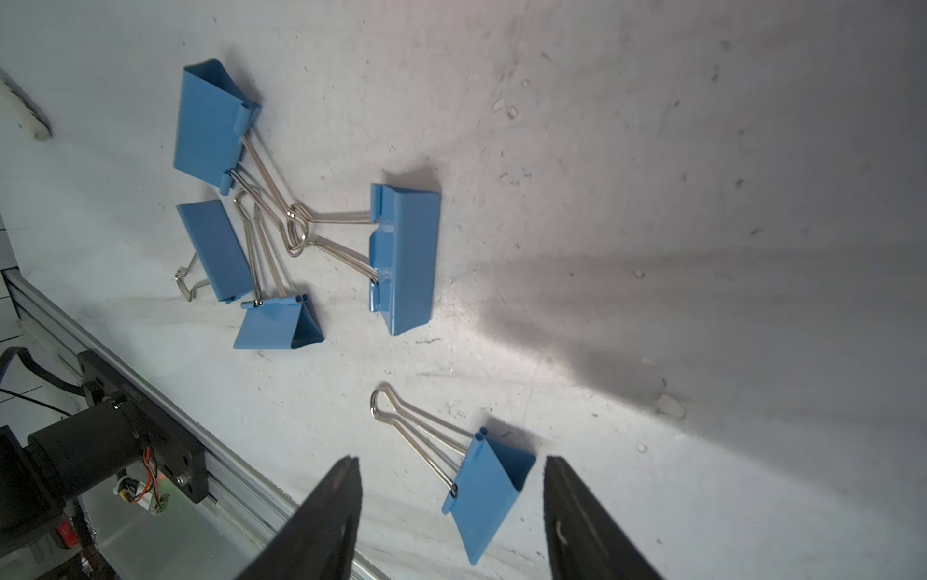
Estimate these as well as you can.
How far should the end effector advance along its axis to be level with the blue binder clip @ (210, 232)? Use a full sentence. To be level with the blue binder clip @ (210, 232), the gripper must still advance 0.103 m.
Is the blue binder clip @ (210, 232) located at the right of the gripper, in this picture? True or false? false
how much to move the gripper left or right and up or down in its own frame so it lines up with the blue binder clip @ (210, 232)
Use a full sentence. The sideways and vertical offset from the gripper's axis to the blue binder clip @ (210, 232) is 0.130 m left and 0.036 m up.
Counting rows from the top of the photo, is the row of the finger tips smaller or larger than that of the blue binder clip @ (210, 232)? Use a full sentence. The row number is larger for the finger tips.
